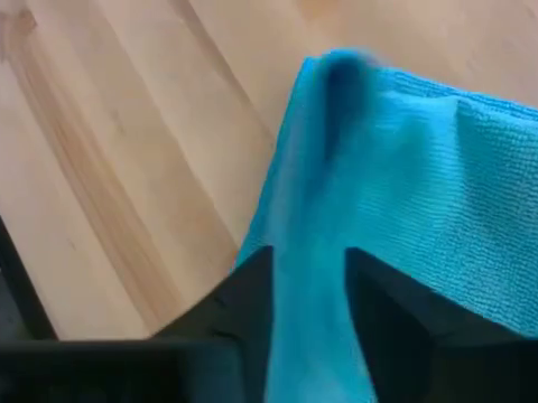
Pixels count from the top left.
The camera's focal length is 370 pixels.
If I want the fingers aimed exactly at the teal towel near (483, 189), how do I shift them without going forward? (in inches) Reply in plain English.
Aligning the claw with the teal towel near (483, 189) in the end effector's frame takes 2.5 inches to the right and 0.5 inches up.
I need the approach-axis distance from the fingertips to the teal towel near (483, 189). (in inches) Reply in plain English.
The forward offset of the teal towel near (483, 189) from the gripper's fingertips along the approach axis is 1.2 inches.
